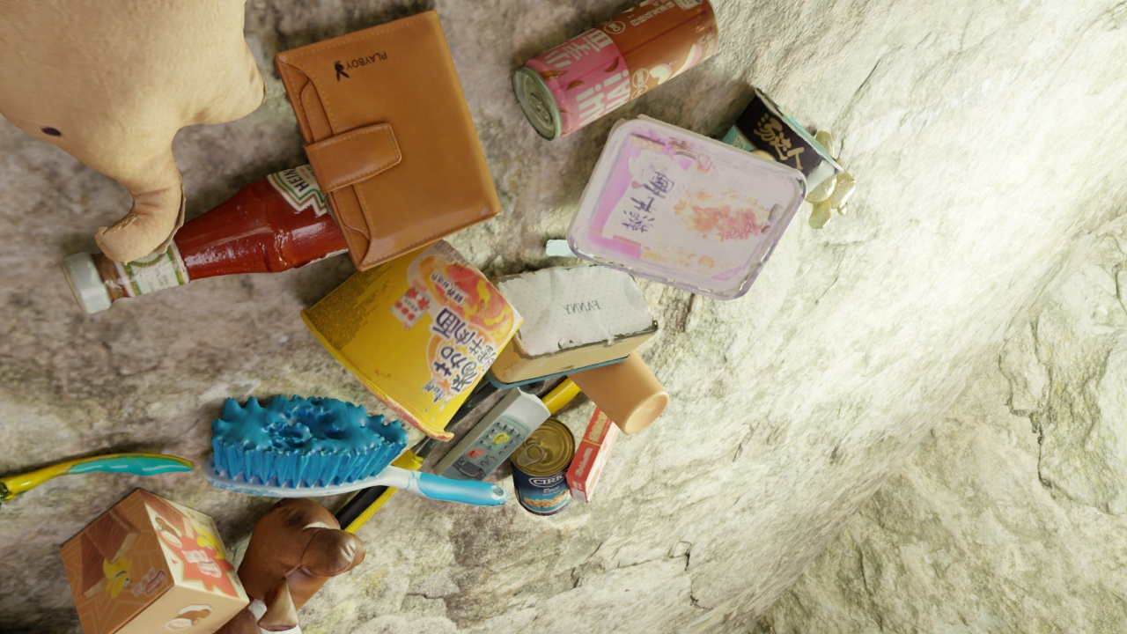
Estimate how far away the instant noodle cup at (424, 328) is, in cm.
59.7
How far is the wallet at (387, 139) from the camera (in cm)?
48.7
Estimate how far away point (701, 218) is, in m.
0.658
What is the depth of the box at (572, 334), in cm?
72.7
